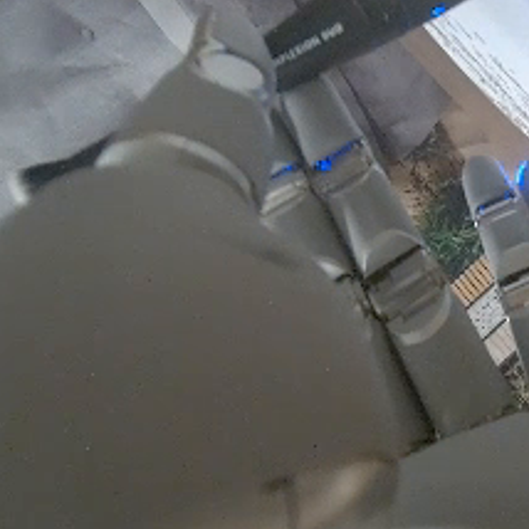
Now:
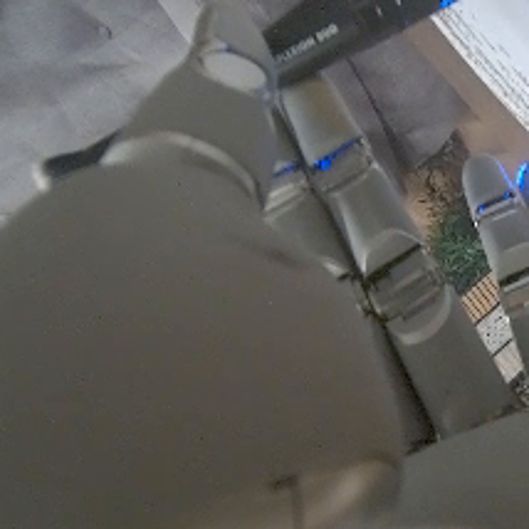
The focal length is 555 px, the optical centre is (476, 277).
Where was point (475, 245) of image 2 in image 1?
[463, 236]
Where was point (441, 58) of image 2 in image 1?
[421, 48]
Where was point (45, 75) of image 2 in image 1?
[29, 79]
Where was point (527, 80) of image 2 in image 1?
[503, 65]
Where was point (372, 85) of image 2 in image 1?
[355, 79]
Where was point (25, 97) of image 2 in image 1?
[10, 101]
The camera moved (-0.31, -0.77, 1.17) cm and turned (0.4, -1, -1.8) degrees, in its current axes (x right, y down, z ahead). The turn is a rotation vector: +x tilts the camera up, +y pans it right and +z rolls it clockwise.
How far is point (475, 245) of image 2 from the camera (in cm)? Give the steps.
Match in image 1: (463, 236)
Lens distortion: small
Without the rotation = (463, 236) rotated by (-0.4, 1, 1.8) degrees = (474, 240)
Disparity in y = 240 - 245 = -5 px, too small to triangulate
Estimated depth: about 51.1 cm
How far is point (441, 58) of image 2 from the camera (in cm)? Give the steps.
Match in image 1: (421, 48)
Lens distortion: small, but non-square pixels can throw off triangulation
Estimated depth: about 45.6 cm
